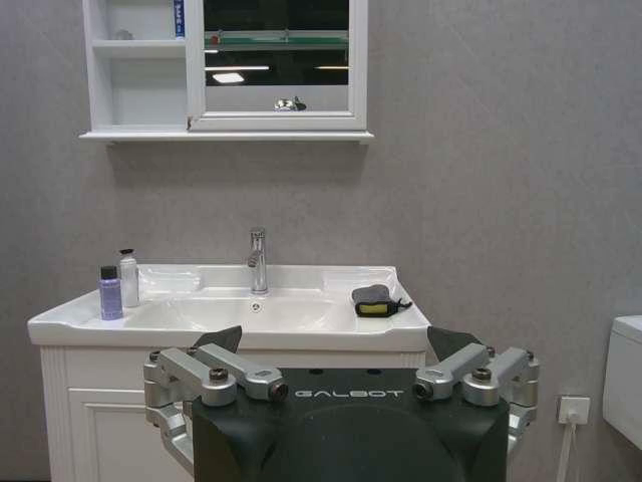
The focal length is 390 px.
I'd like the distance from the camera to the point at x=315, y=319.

It's 106.0 cm away.

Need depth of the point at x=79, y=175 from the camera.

Approximately 120.2 cm.

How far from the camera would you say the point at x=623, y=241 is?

Maybe 117.0 cm.

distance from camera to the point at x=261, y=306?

Somewhere near 110.3 cm.

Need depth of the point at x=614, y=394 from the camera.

Depth: 117.4 cm.

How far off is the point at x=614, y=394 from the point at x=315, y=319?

Roughly 94.2 cm.

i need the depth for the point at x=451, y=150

Looks like 115.6 cm.

